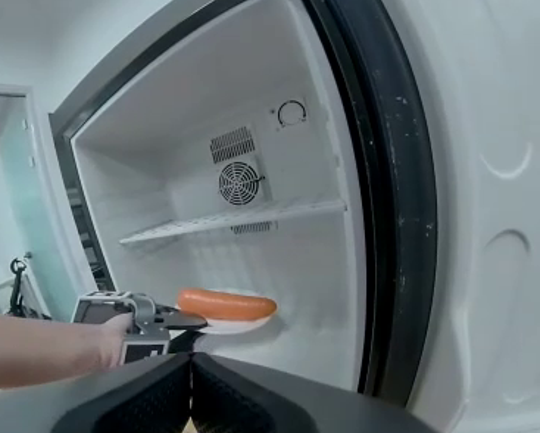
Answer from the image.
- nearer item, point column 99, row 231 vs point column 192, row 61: Point column 192, row 61.
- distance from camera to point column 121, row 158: 350 millimeters.
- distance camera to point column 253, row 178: 406 millimeters.
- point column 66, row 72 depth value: 1080 millimeters.
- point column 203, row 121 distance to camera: 392 millimeters.
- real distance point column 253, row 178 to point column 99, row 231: 283 millimeters.
